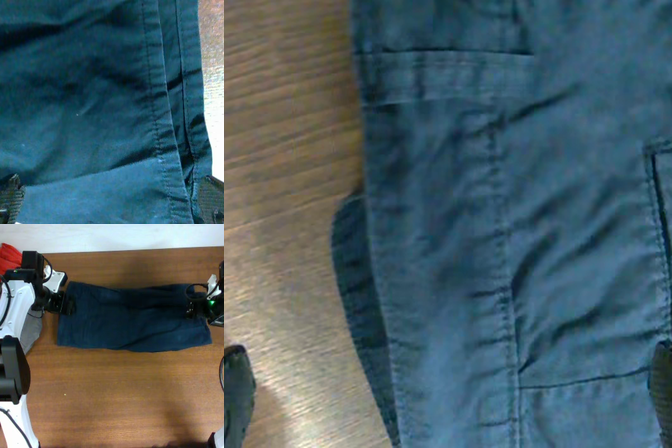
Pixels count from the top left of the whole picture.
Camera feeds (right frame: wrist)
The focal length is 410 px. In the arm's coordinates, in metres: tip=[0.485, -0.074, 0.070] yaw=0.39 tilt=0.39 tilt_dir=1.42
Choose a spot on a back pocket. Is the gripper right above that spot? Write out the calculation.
Back pocket: pixel (579, 245)
Where the gripper would land: (413, 280)
Offset right in the image ≈ 0.076 m
Offset up in the image ≈ 0.011 m
Image right, in the arm's axes = (cos(yaw), sin(yaw)) = (cos(0.39), sin(0.39)) = (0.925, 0.380)
Image up, in the arm's axes = (-sin(yaw), cos(yaw)) = (-0.380, 0.925)
Move = offset right × image right + offset up × image up = 0.076 × (0.925, 0.380) + 0.011 × (-0.380, 0.925) = (0.066, 0.039) m
Goal = tip + move = (0.485, -0.074) + (0.066, 0.039) = (0.551, -0.035) m
Distance to move = √(0.066² + 0.039²) = 0.077 m
Lined up (within 0.02 m)? 0.077 ≥ 0.02, so no
